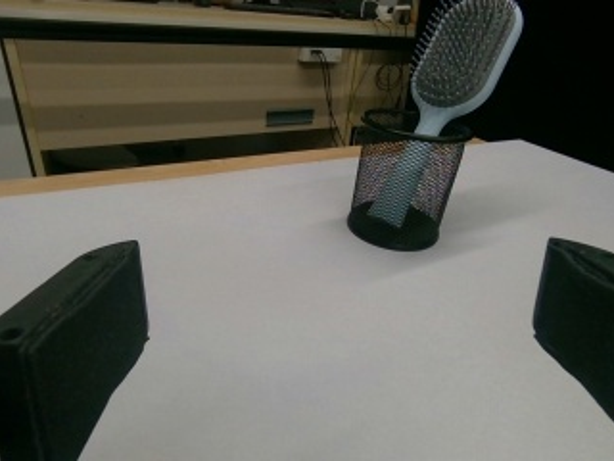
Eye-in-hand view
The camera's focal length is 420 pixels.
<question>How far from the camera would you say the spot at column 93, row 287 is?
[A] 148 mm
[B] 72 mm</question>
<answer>[B]</answer>
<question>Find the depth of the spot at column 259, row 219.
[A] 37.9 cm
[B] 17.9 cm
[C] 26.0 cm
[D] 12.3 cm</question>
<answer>[A]</answer>
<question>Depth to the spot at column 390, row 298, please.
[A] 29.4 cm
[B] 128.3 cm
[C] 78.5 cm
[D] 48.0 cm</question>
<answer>[A]</answer>
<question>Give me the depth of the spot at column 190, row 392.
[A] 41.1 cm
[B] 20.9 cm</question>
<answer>[B]</answer>
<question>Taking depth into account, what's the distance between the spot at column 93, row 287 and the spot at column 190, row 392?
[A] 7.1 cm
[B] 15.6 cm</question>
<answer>[B]</answer>
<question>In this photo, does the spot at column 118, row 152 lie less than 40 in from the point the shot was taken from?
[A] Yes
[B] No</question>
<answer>[B]</answer>
